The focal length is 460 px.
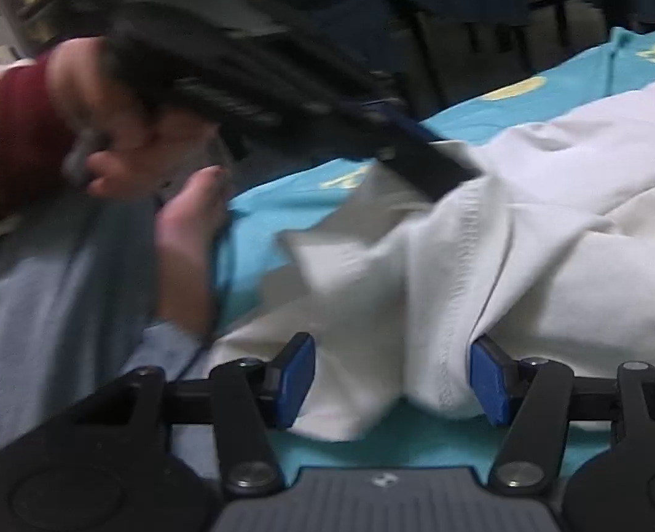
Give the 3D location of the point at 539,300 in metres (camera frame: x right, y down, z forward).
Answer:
(0.070, 0.012, 0.139)

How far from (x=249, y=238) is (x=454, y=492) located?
0.367m

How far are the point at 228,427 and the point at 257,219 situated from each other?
364 millimetres

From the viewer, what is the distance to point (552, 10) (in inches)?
53.62

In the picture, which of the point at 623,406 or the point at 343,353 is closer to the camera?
the point at 623,406

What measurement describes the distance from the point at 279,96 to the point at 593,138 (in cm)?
23.3

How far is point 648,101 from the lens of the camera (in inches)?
10.27

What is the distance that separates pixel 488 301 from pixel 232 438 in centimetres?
9.4

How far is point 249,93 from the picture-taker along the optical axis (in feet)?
0.431

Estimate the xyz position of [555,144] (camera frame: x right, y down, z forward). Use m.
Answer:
(0.154, -0.083, 0.275)

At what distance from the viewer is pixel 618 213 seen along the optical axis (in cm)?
20.8

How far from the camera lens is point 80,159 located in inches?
8.35

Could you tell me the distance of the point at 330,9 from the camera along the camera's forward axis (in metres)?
0.939

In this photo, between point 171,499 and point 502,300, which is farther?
point 502,300

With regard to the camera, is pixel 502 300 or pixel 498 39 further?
pixel 498 39

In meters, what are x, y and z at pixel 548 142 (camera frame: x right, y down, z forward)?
(0.150, -0.085, 0.279)

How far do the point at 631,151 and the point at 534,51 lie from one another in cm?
135.1

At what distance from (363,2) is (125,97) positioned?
3.167ft

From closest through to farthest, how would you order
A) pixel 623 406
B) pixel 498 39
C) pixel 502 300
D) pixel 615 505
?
pixel 615 505 → pixel 623 406 → pixel 502 300 → pixel 498 39

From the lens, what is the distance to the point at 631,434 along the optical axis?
0.187ft

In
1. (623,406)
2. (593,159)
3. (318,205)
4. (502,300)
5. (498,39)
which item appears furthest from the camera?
(498,39)

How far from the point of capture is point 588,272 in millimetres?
134

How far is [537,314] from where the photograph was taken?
0.460 ft
